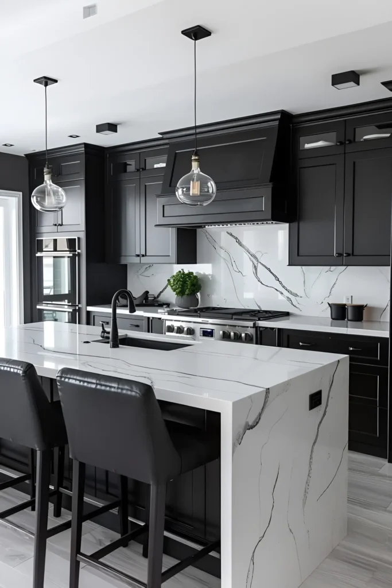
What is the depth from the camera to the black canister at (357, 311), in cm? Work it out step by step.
Edge pixels: (346, 306), (367, 306)
True size across the view ≈ 16.5 cm
Size in pixels = 367 - 346 = 21 px
Focal length ≈ 510 px
Distance from the camera = focal length · true size / size in pixels = 510 · 16.5 / 21 = 400.7 cm
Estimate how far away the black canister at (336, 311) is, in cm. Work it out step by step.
Edge pixels: (327, 304), (346, 304)
True size across the view ≈ 15.2 cm
Size in pixels = 346 - 327 = 19 px
Distance from the camera = focal length · true size / size in pixels = 510 · 15.2 / 19 = 408.0 cm
